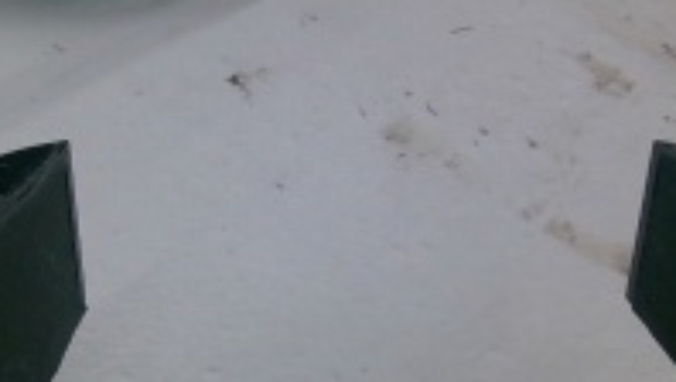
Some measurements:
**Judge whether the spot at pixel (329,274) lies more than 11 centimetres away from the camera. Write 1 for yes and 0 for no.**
1

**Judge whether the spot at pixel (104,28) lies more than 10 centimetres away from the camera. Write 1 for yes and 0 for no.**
1

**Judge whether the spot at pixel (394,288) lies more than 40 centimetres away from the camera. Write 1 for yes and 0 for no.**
0

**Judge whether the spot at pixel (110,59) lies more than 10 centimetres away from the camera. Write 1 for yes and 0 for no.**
1

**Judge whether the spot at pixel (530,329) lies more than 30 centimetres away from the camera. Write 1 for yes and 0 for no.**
0

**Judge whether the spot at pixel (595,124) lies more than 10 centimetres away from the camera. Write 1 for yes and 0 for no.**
1

